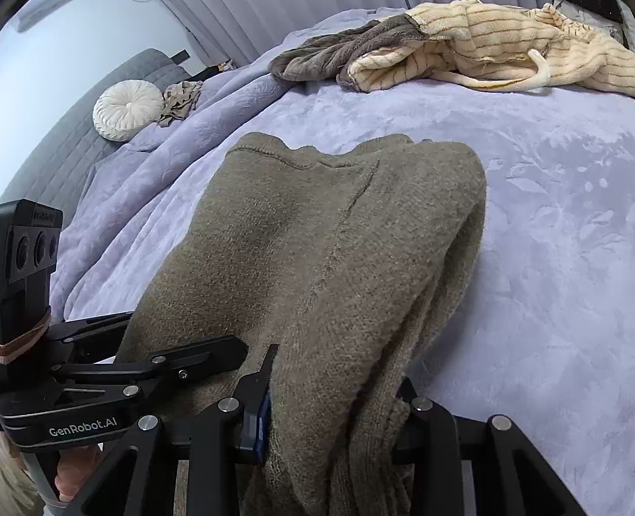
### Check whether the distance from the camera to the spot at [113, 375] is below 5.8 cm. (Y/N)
N

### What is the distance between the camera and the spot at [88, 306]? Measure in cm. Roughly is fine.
about 43 cm

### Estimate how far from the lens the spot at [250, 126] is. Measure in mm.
about 480 mm

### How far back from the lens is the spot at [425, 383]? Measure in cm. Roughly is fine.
about 14 cm

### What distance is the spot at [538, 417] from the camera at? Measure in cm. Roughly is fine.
about 10 cm

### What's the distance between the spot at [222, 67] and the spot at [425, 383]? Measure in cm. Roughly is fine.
about 214 cm

